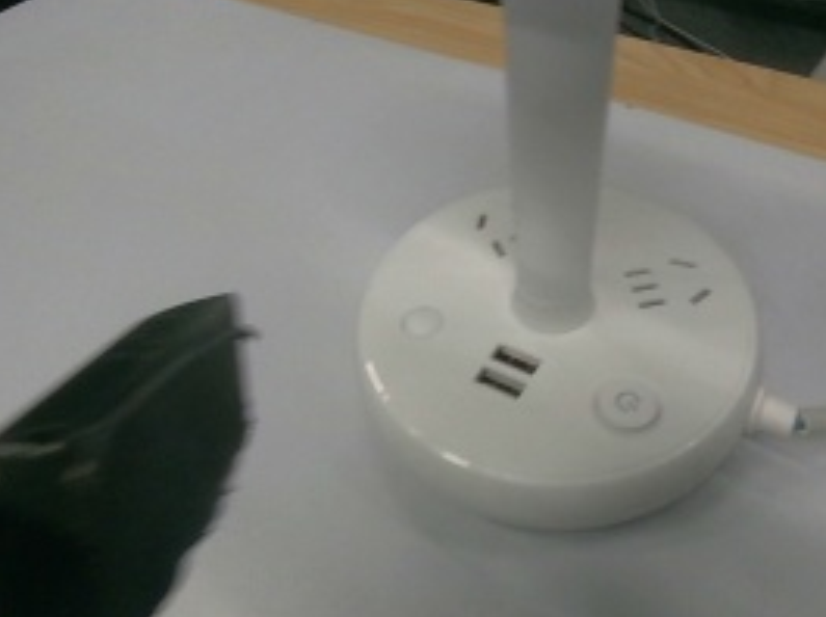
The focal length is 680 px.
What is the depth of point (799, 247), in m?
0.248
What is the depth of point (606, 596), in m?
0.171
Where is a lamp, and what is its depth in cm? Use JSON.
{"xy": [556, 328], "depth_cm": 18.9}
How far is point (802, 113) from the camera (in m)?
0.342
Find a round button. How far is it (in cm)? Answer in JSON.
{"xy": [624, 397], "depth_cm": 17.5}
